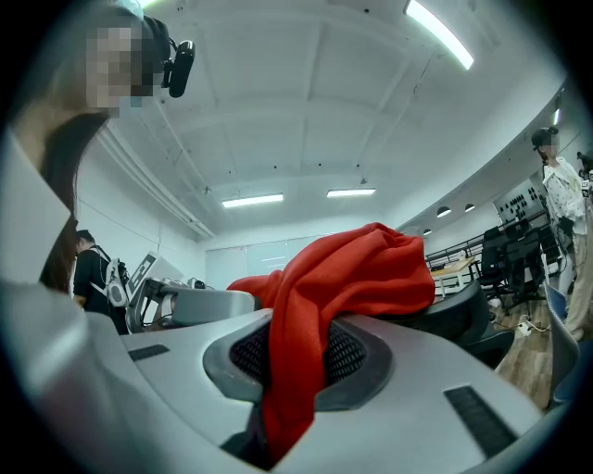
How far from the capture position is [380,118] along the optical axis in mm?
2137

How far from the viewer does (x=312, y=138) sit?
254.9 centimetres

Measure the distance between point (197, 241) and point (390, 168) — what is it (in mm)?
5969

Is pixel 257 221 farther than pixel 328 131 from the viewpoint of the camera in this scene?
Yes

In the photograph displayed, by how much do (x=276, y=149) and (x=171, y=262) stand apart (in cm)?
331.2

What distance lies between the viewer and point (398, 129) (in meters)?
2.250

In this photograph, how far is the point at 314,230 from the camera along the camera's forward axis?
4.073m

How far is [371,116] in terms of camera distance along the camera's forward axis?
209.6cm

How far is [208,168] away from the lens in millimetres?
2683

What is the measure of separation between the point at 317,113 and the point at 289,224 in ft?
9.267

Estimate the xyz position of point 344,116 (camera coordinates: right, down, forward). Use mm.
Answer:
(863, -2340, 2125)

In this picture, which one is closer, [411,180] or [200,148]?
[200,148]

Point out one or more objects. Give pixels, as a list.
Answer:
- red T-shirt [305, 324]

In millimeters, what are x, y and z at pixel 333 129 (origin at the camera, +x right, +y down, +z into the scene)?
(684, -2203, 2383)

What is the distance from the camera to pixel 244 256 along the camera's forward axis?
358.7cm

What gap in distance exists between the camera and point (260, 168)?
3.038m

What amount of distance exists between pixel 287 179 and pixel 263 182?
0.597 meters
